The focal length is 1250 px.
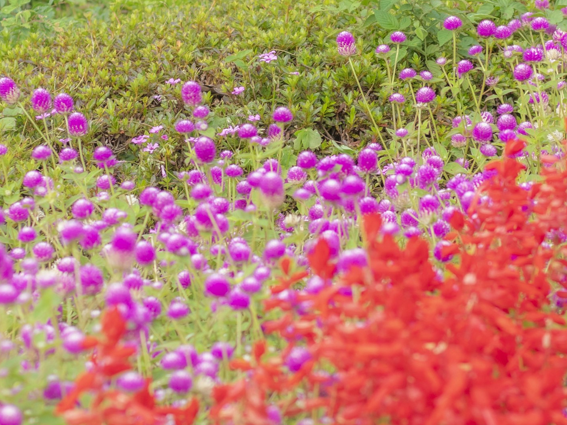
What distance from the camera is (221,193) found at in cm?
388

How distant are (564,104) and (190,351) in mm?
1903

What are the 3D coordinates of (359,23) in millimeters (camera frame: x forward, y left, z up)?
(4694, -286, 712)

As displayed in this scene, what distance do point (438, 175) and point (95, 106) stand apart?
1360mm

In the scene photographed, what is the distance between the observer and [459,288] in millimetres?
2346

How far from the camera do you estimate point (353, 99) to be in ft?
14.8

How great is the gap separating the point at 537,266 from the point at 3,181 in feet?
6.92

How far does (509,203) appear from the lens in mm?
2539

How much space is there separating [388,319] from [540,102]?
2105mm

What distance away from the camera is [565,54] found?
14.0ft

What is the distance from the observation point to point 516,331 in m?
2.33

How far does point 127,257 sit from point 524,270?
32.5 inches

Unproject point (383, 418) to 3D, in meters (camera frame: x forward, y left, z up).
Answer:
(2.27, -0.18, -0.37)

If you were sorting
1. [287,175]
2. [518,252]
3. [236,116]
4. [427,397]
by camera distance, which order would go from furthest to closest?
[236,116] → [287,175] → [518,252] → [427,397]

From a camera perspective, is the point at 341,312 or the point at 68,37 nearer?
the point at 341,312

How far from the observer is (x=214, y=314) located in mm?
2820

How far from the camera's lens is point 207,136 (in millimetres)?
4131

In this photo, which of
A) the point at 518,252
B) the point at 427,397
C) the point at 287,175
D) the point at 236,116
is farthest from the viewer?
the point at 236,116

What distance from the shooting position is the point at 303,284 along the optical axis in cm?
298

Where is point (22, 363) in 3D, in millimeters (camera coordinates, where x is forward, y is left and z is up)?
(2590, 516, -298)

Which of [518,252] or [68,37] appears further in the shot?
[68,37]

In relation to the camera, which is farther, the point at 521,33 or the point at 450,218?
the point at 521,33

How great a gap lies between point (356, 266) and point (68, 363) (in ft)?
2.18
